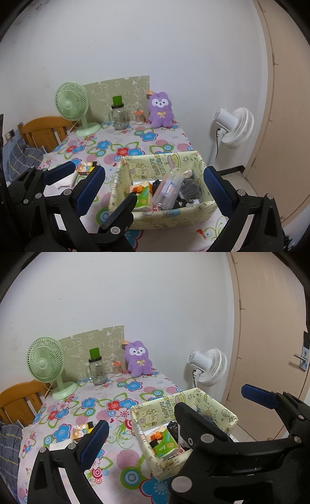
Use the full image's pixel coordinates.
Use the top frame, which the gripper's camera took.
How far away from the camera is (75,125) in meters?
0.747

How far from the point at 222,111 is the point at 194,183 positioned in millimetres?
553

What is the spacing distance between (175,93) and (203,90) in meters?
0.200

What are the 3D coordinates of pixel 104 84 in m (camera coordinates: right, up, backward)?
(-0.316, 0.304, -0.664)

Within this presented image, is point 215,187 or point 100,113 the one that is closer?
point 215,187

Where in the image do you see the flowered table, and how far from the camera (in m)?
[155, 143], 0.512 m

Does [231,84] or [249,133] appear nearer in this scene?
[249,133]

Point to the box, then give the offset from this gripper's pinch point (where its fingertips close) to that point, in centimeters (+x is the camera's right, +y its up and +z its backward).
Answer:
(193, 211), offset (6.3, -9.0, -2.4)

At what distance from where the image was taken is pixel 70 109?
0.493 metres

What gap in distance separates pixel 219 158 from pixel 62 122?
1.376m

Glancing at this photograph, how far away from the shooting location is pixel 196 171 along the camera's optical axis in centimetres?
27.1

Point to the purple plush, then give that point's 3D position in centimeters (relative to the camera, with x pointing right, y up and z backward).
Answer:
(160, 110), at (3.5, 12.0, -63.3)

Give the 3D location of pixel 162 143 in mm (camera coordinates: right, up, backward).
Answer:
(38, -44, -509)

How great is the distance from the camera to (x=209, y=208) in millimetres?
157

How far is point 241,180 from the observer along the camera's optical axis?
1.001m

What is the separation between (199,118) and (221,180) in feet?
2.555

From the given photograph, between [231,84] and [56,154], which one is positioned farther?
[231,84]

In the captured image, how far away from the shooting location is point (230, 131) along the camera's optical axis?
0.642m

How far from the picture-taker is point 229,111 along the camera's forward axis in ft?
2.560

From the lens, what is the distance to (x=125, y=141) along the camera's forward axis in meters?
0.538
